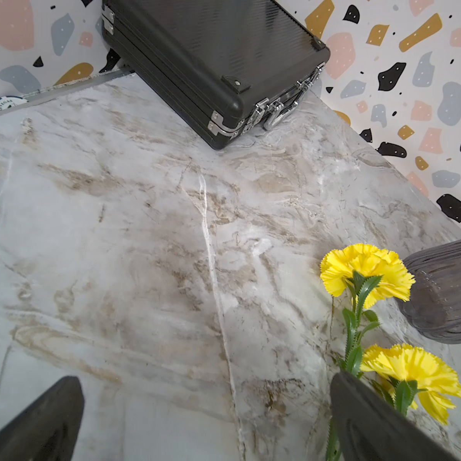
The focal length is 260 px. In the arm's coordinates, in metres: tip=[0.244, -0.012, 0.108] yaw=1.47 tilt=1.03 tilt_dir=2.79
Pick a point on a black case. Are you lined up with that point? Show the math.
Black case: at (229, 60)
Where the gripper would land, going straight down: (150, 390)
Error right in the image ≈ 0.046 m
Error up in the image ≈ 0.300 m
Image right, in the arm's axes = (cos(yaw), sin(yaw)) = (cos(1.47), sin(1.47)) = (0.101, 0.995)
Image up, in the arm's axes = (-sin(yaw), cos(yaw)) = (-0.995, 0.101)
Move = error right * image right + error up * image up = 0.046 * (0.101, 0.995) + 0.300 * (-0.995, 0.101) = (-0.294, 0.076) m
Target = tip + move = (0.244, -0.012) + (-0.294, 0.076) = (-0.050, 0.064) m
Distance to move = sqrt((-0.294)^2 + 0.076^2) = 0.304 m
Lined up (within 0.02 m)? 0.304 >= 0.02, so no
